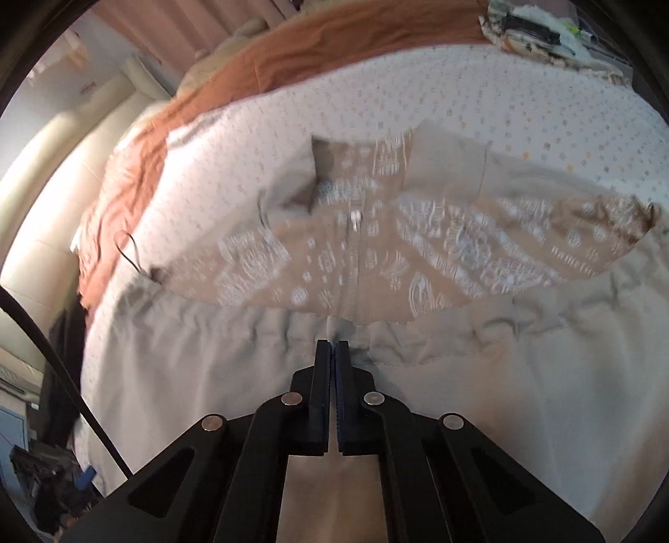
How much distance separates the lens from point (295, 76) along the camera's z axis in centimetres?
41.2

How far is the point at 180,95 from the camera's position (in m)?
0.542

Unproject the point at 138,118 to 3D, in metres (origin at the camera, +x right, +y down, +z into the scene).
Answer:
(-0.912, -0.744, 0.780)

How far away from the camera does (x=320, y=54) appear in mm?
383

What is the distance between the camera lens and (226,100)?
0.446 m

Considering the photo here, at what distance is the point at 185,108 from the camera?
0.495m

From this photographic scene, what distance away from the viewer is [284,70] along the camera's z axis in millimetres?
407

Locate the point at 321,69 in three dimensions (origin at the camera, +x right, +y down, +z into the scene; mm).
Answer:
(-24, -422, 401)

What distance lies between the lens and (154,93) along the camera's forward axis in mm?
897

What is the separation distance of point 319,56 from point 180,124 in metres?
0.375

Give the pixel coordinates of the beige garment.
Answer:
(258, 369)

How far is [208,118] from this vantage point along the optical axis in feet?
1.500
